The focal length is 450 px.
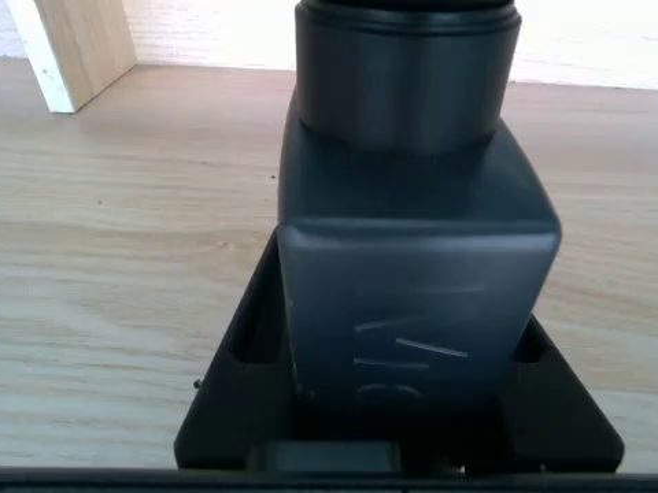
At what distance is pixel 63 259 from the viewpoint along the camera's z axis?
16.9cm

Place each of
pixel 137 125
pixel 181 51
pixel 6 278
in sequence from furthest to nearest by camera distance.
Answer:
pixel 181 51 → pixel 137 125 → pixel 6 278

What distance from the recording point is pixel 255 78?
30.9cm

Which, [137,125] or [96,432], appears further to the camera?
[137,125]

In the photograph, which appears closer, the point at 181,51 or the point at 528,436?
the point at 528,436

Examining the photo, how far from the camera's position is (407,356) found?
68mm

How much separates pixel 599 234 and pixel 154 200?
195mm

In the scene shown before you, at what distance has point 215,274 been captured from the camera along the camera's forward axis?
0.545ft

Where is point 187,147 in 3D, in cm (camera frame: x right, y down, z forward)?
(-7.2, -5.1, 23.2)

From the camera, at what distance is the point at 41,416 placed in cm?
12.4

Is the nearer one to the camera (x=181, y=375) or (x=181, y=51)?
(x=181, y=375)

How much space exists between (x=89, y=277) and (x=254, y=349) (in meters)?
0.107

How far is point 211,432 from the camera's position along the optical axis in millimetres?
68

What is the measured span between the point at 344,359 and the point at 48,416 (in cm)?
10.1

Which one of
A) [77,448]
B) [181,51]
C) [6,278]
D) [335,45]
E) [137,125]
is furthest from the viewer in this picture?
[181,51]

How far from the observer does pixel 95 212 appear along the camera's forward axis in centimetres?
19.0

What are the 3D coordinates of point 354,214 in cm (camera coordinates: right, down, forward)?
(0.3, -0.4, 5.8)

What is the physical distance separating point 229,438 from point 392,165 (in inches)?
1.87

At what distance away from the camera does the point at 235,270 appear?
16.9 centimetres

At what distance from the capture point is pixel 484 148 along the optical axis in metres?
0.069

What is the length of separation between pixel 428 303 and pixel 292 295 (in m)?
0.019

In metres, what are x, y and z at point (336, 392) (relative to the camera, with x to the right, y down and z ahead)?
(0.001, 0.024, 0.073)
